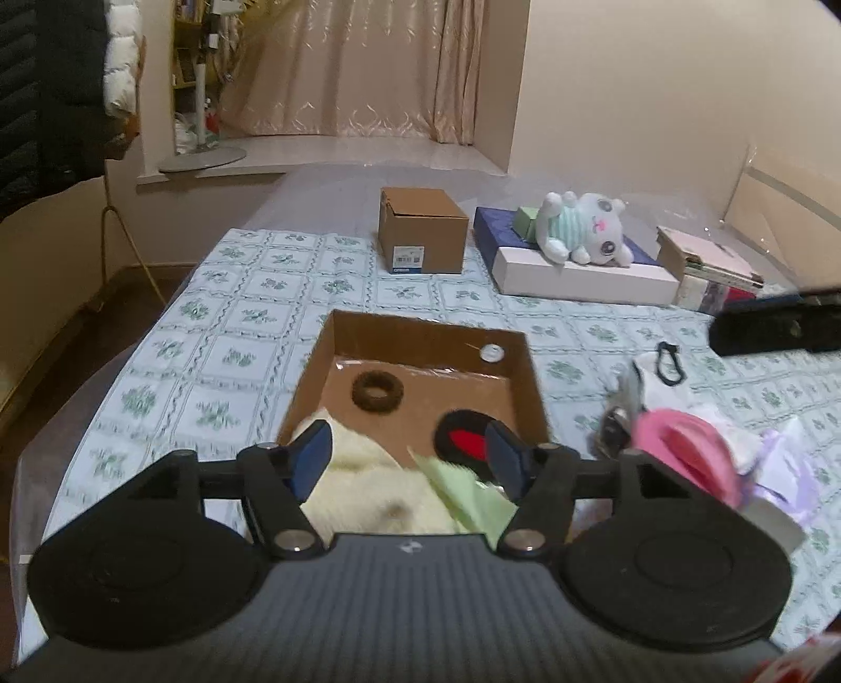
How wide is the brown hair scrunchie, for grasping purposes? A rough figure will do. Use a full sentence. The breadth of the brown hair scrunchie is about 51 mm.
Which is more close to camera, the cardboard box seen at (x=421, y=224) or the brown hair scrunchie? Use a full sentence. Comparing the cardboard box seen at (x=421, y=224) with the brown hair scrunchie, the nearer to the camera is the brown hair scrunchie.
